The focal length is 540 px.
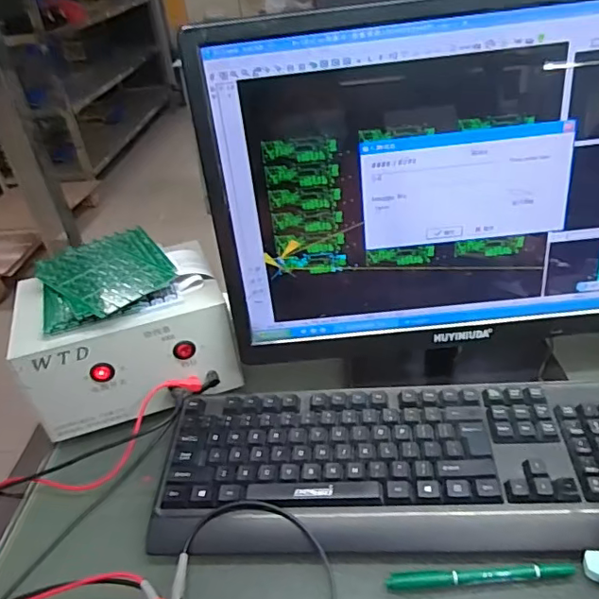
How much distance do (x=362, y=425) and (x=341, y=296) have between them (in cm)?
34.8

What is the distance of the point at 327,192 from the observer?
47.3 cm

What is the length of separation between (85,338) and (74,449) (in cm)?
13.5

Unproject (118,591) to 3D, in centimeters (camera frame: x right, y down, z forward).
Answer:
(-14.3, 23.3, 40.9)

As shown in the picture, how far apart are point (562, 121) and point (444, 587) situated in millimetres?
382

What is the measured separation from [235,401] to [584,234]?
1.183 feet

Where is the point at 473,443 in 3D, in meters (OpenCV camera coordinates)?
(0.153, 0.127, 0.453)

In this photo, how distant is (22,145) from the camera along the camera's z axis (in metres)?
0.58

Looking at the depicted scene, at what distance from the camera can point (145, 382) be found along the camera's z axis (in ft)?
1.80

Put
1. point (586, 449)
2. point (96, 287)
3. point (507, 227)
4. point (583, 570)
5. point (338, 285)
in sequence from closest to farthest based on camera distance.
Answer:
1. point (583, 570)
2. point (586, 449)
3. point (507, 227)
4. point (96, 287)
5. point (338, 285)

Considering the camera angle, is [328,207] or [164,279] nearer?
[328,207]

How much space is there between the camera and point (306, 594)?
392mm

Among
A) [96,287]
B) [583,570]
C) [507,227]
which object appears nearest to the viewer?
[583,570]

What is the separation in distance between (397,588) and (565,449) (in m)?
0.19

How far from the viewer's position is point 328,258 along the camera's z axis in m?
0.50

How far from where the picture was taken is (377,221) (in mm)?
482

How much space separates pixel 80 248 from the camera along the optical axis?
620mm

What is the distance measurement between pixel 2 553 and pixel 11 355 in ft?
0.57

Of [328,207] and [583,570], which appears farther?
[328,207]

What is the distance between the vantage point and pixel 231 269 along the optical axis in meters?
0.50

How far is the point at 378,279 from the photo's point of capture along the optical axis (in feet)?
2.66

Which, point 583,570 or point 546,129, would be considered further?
point 546,129

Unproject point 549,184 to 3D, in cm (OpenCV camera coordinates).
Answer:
(21.6, -9.7, 46.6)
